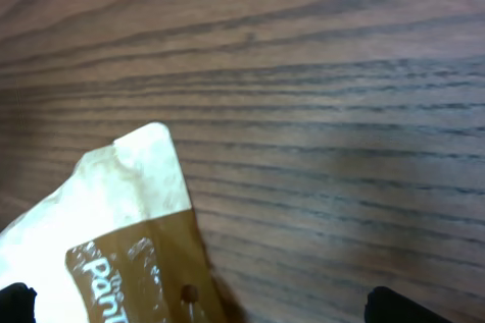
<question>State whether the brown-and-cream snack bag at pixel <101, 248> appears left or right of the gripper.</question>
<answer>left</answer>
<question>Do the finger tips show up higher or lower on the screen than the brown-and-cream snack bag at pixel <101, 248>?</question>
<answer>lower</answer>
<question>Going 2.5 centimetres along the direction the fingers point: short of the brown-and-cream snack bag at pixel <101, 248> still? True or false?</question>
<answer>true</answer>
